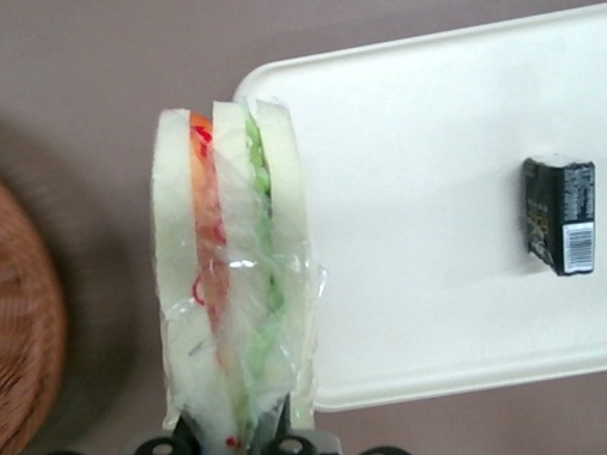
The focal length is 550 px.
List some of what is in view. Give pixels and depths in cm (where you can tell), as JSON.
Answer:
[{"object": "cream tray", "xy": [416, 245], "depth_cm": 40.9}, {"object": "small black box", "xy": [559, 216], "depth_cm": 34.5}, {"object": "clear-wrapped sandwich", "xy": [231, 262]}]

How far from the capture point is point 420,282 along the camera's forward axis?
415 millimetres

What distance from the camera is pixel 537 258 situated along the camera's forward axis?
40.9 cm

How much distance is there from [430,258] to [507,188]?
76 mm

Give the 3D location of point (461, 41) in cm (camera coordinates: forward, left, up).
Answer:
(37.2, -10.8, 12.8)

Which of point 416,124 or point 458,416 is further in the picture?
point 458,416

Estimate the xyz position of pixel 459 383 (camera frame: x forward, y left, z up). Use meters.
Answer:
(0.435, -0.125, -0.125)

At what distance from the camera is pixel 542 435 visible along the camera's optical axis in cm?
44.4

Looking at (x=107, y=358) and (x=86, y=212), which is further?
(x=107, y=358)

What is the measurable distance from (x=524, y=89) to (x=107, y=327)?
0.358m

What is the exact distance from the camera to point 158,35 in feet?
1.242

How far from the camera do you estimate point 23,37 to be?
0.380m

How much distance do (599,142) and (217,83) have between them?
0.275 metres

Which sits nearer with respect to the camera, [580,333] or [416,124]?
[416,124]

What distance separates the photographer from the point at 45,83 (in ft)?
1.271

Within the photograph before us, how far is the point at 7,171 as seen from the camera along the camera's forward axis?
1.318 feet

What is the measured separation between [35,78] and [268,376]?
0.341m

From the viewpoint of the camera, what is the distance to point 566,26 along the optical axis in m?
0.368
